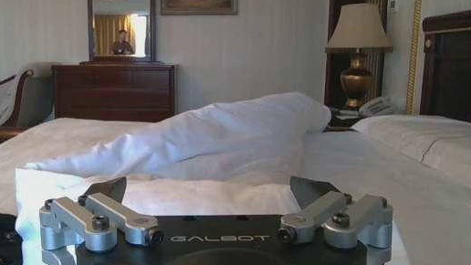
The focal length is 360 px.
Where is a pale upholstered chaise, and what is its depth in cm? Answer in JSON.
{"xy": [16, 101], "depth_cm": 301.4}
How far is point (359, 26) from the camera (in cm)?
224.9
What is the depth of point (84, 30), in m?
3.571
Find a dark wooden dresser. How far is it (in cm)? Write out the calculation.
Location: (98, 91)
Opposite edges: (54, 92), (174, 92)
Size in the image = 174 - 54 = 120 px
Real size ≈ 108.7 cm
Depth = focal length × real size / size in the image = 360 × 108.7 / 120 = 326.1 cm
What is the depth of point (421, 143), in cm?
135.3
